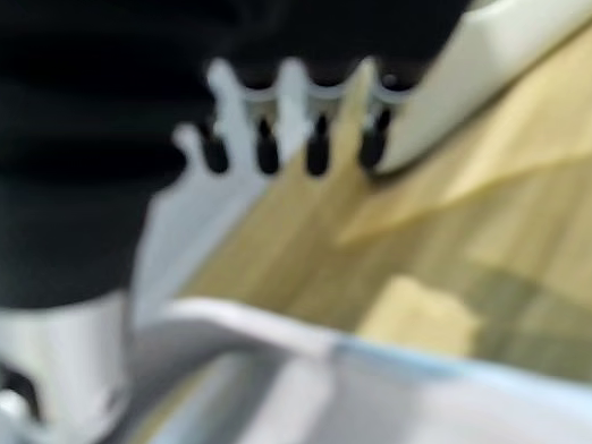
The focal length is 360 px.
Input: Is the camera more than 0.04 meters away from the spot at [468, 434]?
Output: Yes.
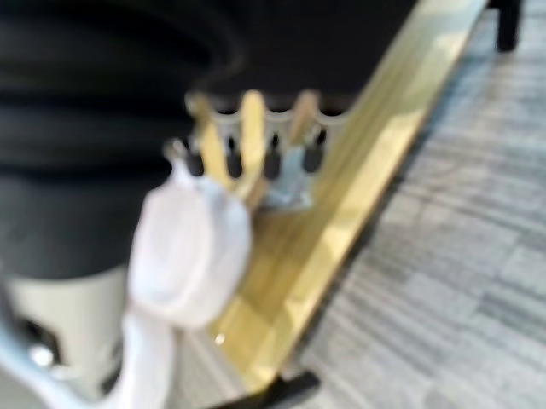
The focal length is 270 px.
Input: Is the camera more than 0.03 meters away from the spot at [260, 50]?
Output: Yes.
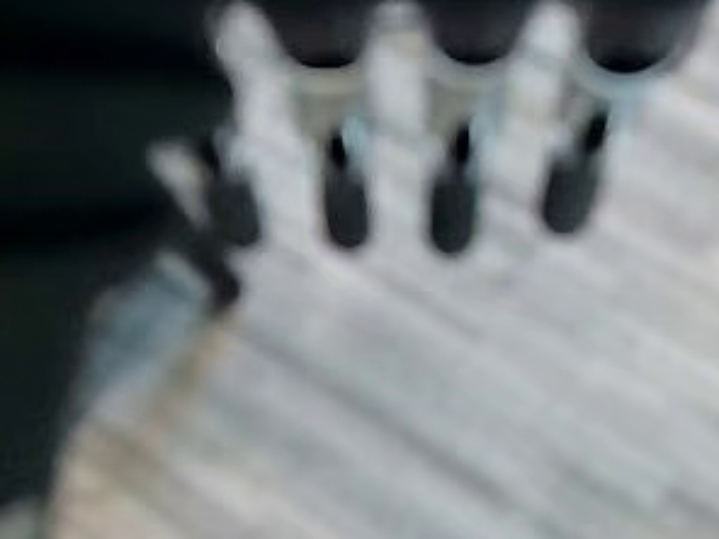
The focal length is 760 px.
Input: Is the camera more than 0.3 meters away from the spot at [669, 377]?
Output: Yes.
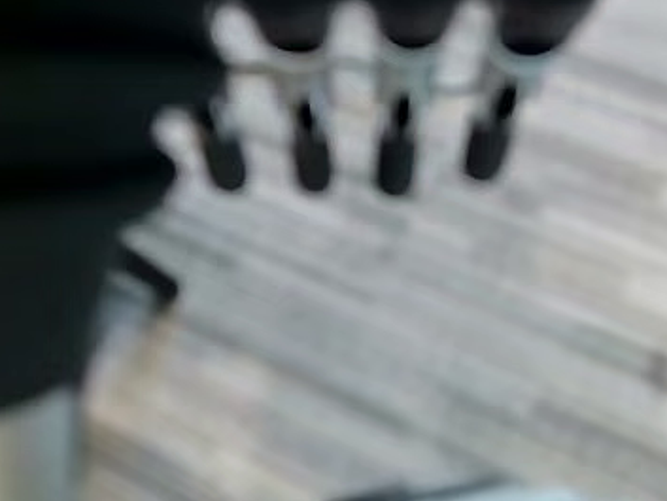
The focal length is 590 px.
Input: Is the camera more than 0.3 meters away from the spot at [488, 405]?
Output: Yes.
